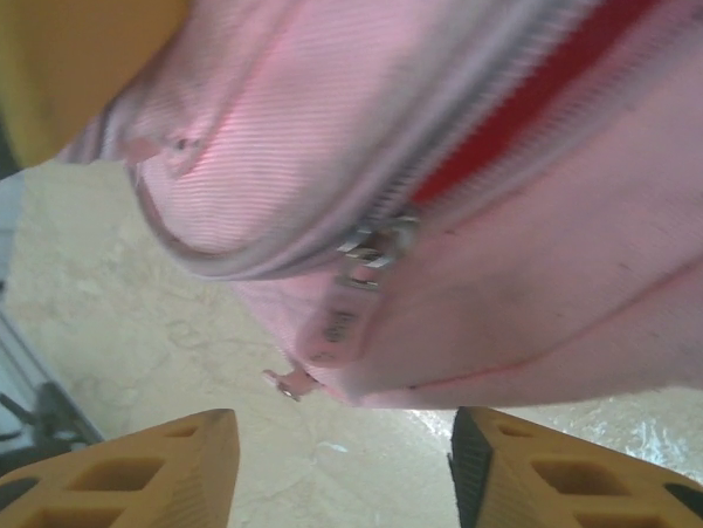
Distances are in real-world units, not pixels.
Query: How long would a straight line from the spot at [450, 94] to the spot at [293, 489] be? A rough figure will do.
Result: 10 inches
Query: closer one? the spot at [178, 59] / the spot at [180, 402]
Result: The spot at [178, 59]
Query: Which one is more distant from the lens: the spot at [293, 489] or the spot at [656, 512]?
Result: The spot at [293, 489]
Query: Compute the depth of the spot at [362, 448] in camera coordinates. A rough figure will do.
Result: 10 inches
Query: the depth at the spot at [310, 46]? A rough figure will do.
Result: 3 inches
